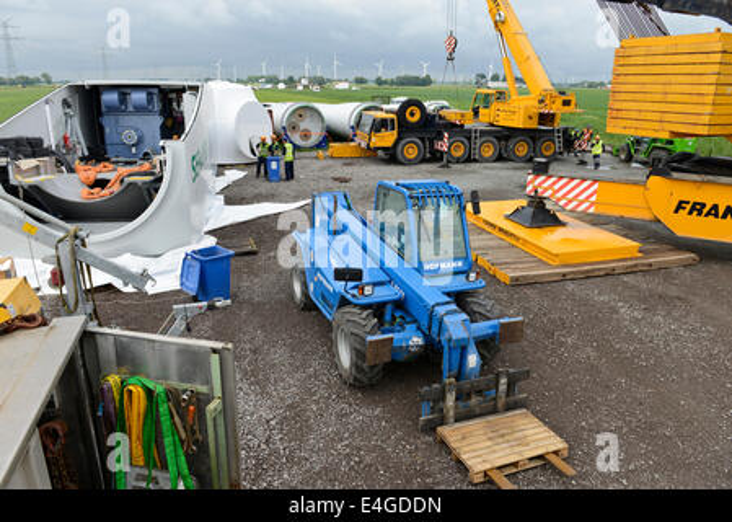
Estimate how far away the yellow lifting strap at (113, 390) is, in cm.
313.1
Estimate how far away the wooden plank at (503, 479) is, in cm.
416.0
